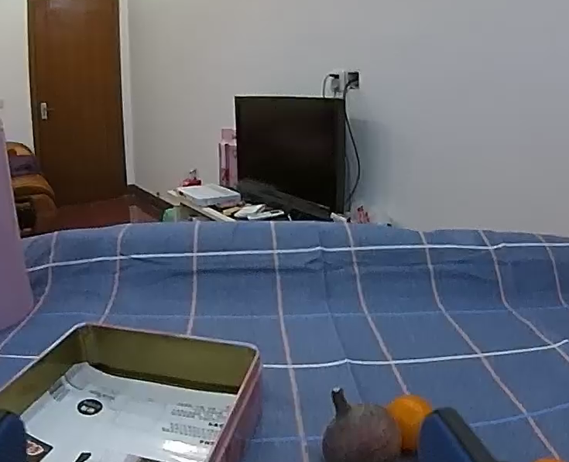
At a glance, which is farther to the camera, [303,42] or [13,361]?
[303,42]

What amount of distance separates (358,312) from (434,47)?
1277 mm

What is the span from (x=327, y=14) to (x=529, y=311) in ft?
5.621

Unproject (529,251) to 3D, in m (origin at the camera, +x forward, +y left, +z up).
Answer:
(0.547, -0.314, -0.019)

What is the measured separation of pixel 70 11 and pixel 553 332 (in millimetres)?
4598

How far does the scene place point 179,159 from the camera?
3477mm

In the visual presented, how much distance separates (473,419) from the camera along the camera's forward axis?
1.027ft

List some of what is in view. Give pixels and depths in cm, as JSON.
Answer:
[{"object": "round purple fruit", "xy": [360, 447], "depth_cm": 24.3}, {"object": "television", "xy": [289, 152], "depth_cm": 201.9}]

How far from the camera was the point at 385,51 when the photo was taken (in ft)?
5.413

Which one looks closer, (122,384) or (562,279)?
(122,384)

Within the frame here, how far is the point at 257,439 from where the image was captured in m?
0.294

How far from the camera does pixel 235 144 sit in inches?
97.43

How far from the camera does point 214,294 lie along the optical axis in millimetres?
495

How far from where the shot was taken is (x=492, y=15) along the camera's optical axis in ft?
4.058

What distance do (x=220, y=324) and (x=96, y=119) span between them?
4282 mm

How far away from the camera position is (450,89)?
144.4 centimetres

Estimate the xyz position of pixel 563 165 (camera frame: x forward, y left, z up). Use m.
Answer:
(1.139, -0.777, 0.196)

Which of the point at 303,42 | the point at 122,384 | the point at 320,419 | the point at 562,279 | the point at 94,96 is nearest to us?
the point at 320,419
